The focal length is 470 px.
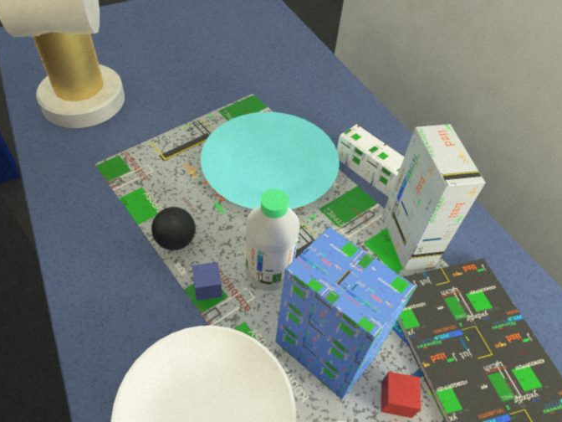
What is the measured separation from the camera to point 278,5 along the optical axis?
1.026 metres

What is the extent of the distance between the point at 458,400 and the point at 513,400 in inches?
2.30

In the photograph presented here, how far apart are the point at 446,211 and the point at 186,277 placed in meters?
0.318

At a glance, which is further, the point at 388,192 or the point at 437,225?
the point at 388,192

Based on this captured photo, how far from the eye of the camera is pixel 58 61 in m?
0.681

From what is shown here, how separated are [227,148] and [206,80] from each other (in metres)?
0.191

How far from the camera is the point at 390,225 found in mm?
647

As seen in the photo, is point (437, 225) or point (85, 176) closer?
point (437, 225)

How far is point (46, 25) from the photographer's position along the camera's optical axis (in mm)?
626

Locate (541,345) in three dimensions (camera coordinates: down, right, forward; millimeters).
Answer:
(153, 295, 555)

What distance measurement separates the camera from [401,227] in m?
0.612

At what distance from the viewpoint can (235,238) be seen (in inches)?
24.90

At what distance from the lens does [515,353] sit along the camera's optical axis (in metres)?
0.545

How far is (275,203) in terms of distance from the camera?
0.490 metres

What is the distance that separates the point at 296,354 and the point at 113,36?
736mm

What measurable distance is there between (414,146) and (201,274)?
0.953ft

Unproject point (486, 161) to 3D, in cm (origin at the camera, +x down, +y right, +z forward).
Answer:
(-10.6, 43.5, 103.1)

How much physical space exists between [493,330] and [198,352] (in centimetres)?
33.9

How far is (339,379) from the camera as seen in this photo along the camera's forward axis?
1.583 ft

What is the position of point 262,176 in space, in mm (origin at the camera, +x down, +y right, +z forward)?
(-52, -28, 701)
